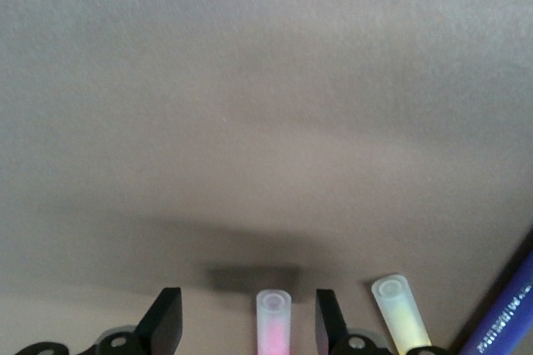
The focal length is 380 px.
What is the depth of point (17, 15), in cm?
13.2
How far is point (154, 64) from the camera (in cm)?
13.6
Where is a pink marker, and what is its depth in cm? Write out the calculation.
Pixel: (271, 352)
Endpoints: (257, 350), (289, 350)
Span in pixels = 289 - 257 = 32 px
Physical span ≈ 1.5 cm
Distance from the camera = focal length * physical span / span in pixels = 380 * 1.5 / 32 = 17.8 cm
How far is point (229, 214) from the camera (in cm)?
15.9
